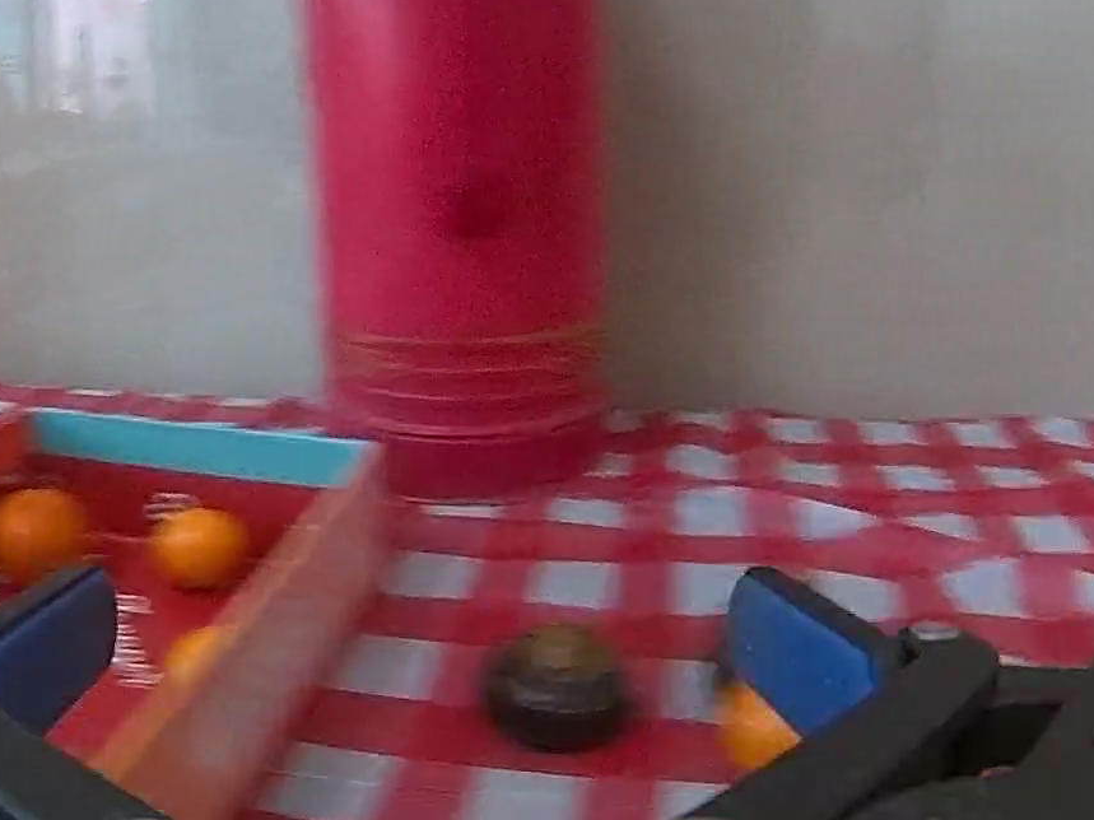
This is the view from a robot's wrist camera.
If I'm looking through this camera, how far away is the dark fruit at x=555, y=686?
Roughly 26.0 cm.
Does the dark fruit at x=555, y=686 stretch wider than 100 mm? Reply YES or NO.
NO
